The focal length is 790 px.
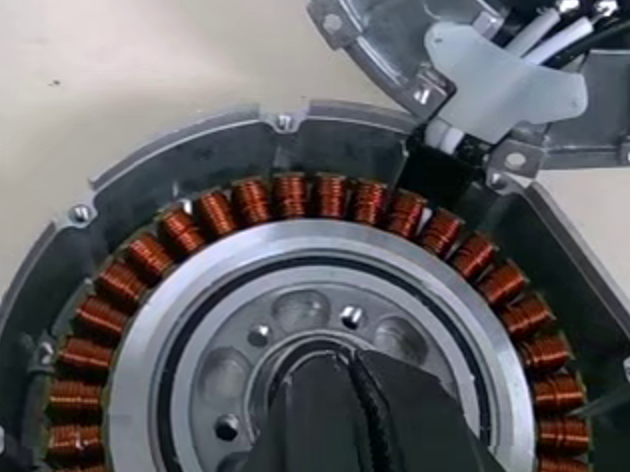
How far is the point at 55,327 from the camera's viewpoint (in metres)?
0.11

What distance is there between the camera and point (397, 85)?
0.12 metres

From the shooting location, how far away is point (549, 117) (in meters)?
0.11

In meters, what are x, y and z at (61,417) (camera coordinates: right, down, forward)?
(-0.034, 0.024, 0.102)

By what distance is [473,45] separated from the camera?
0.11 m

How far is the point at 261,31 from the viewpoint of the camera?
6.16 inches

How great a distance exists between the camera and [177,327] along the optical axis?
0.354 ft

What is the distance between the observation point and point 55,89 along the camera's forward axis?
0.479 feet

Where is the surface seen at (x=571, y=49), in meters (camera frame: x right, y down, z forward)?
(0.034, -0.025, 0.110)

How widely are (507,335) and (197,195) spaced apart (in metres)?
0.05

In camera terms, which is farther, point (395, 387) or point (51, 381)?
point (51, 381)

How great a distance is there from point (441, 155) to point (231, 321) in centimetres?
4.1

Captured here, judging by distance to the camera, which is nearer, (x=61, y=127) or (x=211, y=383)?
(x=211, y=383)

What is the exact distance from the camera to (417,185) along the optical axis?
12.5 cm

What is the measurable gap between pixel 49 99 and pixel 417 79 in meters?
0.07

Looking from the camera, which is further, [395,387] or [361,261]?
[361,261]

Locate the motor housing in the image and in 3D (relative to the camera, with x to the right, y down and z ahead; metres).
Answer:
(103,409), at (-0.028, 0.023, 0.103)

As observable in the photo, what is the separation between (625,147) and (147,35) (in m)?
0.09
